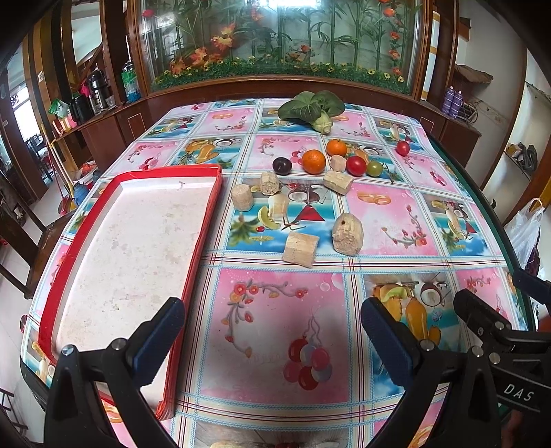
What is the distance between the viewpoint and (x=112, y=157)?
1.138 m

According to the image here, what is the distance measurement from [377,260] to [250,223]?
14.7 cm

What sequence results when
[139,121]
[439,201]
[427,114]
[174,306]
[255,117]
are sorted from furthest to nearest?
[139,121]
[427,114]
[255,117]
[439,201]
[174,306]

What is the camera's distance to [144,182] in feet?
0.924

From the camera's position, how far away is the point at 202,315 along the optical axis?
0.567 feet

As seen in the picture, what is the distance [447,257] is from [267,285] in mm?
232

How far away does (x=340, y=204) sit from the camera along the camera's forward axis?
0.257 m

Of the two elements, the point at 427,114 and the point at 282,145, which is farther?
the point at 427,114

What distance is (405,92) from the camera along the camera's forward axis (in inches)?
35.75

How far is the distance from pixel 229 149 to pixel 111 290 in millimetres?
291

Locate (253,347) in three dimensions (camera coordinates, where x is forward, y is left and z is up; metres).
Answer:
(0.157, 0.015, -0.090)

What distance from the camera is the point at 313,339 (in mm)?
160

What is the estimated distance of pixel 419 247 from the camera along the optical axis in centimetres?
21.4

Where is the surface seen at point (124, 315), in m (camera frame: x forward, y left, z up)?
(0.163, 0.149, -0.078)

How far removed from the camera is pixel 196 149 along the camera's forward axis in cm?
35.6

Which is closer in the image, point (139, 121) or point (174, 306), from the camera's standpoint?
point (174, 306)

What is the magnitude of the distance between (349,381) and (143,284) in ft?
0.701

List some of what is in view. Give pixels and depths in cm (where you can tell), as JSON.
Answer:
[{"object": "red tomato", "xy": [356, 165], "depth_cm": 27.9}, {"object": "red-rimmed tray", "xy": [203, 220]}, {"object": "dark plum", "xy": [281, 165], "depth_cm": 27.9}, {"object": "green tomato", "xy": [374, 168], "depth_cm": 28.3}, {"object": "leafy green vegetable", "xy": [311, 108], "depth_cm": 36.1}]
